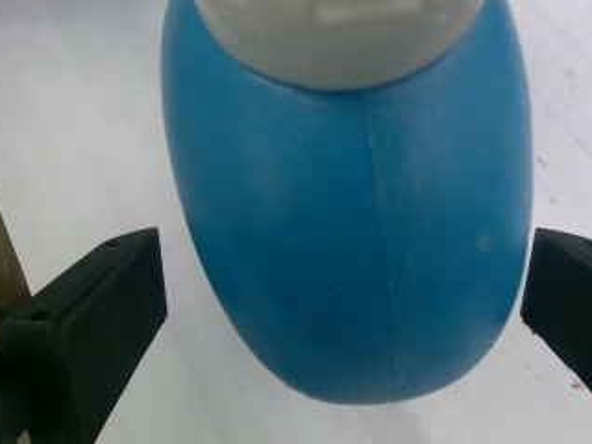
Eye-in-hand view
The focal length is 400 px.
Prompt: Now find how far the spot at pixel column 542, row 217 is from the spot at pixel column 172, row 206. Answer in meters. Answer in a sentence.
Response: The distance is about 0.199 m.

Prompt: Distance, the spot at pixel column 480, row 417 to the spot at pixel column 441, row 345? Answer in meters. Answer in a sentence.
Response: I get 0.165 m.

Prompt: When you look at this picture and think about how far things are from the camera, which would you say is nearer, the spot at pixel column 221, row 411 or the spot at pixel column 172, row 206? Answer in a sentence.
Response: It's the spot at pixel column 221, row 411.

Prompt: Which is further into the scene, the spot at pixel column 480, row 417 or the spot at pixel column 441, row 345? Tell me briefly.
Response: The spot at pixel column 480, row 417, by depth.

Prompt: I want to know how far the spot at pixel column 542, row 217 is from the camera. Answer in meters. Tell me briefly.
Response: Maybe 0.207 m.

